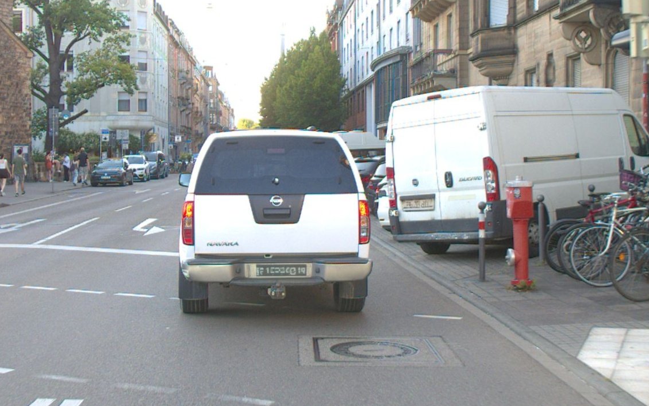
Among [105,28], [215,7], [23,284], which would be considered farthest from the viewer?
[105,28]

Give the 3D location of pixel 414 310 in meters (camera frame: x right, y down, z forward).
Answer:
(0.89, 1.01, 9.31)

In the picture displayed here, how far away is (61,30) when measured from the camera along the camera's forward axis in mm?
69815

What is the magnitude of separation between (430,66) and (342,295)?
3275 cm

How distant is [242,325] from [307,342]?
919 mm

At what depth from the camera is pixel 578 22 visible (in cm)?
2432

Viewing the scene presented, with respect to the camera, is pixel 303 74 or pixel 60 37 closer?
pixel 60 37

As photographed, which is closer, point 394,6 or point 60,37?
point 394,6

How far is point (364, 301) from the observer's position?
9.08 metres

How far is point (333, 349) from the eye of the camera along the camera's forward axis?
749cm

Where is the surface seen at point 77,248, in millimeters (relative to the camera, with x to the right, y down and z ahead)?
(-4217, 740, 15680)

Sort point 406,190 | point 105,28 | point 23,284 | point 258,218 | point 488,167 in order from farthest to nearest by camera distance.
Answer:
point 105,28, point 406,190, point 488,167, point 23,284, point 258,218

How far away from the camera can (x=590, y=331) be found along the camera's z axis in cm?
815

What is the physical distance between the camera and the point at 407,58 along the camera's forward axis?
46218 mm

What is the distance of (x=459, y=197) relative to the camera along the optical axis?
45.0 ft

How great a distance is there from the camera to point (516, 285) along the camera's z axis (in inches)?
426

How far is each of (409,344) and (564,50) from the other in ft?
69.9

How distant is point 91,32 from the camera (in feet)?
235

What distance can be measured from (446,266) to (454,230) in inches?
29.9

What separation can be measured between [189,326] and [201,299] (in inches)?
14.2

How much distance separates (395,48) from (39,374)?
51.7 metres

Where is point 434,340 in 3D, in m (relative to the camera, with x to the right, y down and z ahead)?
(0.93, 1.10, 7.92)
